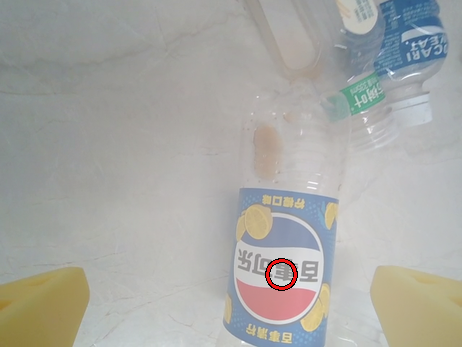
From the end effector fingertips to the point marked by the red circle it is 53mm.
